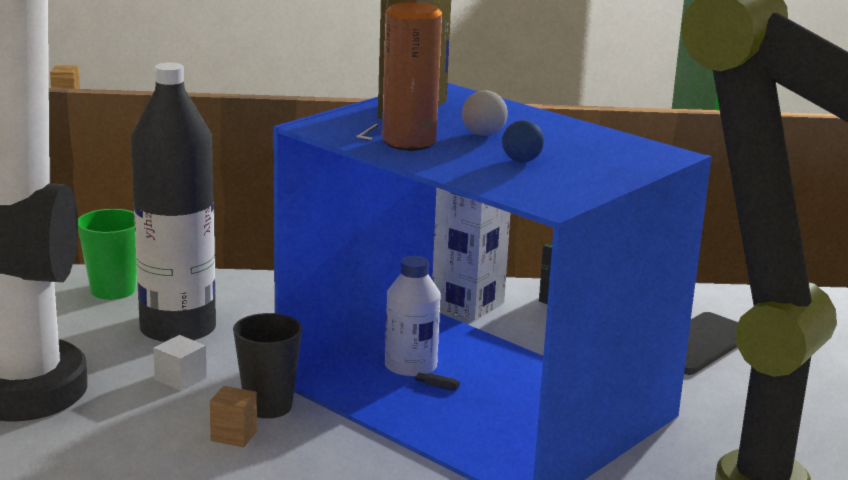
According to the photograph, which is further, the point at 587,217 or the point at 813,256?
the point at 813,256

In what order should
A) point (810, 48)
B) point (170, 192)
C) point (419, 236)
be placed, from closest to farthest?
point (810, 48), point (170, 192), point (419, 236)

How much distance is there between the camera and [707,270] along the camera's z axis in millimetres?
2153

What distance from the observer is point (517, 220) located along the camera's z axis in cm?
211.7

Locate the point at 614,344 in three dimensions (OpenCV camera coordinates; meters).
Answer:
(0.180, 0.099, 1.304)

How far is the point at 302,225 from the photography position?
144.4cm

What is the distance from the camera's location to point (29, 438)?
1.367 metres

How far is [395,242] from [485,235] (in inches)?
4.48

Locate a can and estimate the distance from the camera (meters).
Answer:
(411,75), 1.293 meters

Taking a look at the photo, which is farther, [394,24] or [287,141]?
[287,141]

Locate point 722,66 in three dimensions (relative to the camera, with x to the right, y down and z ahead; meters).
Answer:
(0.252, -0.147, 1.166)

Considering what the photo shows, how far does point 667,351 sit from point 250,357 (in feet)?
1.379

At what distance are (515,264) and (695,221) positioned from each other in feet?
2.618

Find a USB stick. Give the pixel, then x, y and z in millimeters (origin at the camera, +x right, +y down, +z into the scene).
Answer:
[438,381], at (16, 151, 1478)

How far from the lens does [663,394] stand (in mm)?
1415

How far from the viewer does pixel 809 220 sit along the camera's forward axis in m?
2.122

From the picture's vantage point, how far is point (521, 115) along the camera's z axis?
144.4 centimetres

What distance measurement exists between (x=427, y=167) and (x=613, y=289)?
0.206 meters

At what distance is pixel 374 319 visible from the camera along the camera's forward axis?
1.583 meters
